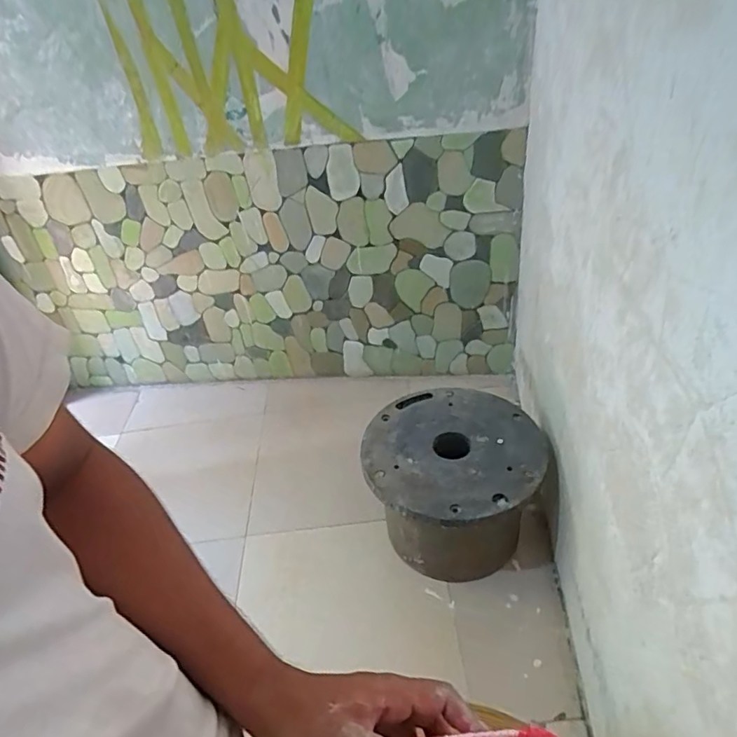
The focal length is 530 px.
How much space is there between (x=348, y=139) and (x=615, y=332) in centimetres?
114.5

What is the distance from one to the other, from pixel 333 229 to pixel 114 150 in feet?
2.493

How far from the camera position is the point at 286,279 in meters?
2.026

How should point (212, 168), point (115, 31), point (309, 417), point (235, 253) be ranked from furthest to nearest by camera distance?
point (309, 417)
point (235, 253)
point (212, 168)
point (115, 31)

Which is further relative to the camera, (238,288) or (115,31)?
(238,288)

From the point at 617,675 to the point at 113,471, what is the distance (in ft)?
3.201

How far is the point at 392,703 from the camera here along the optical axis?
1.117 feet

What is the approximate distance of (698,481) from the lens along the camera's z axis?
2.087 ft

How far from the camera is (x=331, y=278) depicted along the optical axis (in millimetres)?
2024

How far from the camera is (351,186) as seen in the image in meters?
1.790

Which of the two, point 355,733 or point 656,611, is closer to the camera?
point 355,733

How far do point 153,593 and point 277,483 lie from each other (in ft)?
5.328

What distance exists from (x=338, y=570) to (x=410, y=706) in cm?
133.9

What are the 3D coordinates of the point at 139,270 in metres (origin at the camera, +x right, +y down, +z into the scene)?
(-0.898, -0.382, 2.056)

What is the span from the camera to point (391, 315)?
2145mm

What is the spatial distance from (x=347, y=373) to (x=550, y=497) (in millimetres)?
1001

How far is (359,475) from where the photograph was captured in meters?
1.894

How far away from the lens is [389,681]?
0.353m

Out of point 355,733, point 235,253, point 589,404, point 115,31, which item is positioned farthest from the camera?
point 235,253

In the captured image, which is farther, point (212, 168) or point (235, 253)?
point (235, 253)

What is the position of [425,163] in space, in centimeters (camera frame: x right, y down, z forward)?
(19.0, -68.1, 174.6)

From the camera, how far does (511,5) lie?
137.6cm

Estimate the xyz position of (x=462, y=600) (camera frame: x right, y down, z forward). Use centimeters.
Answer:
(26.3, 65.0, 147.6)
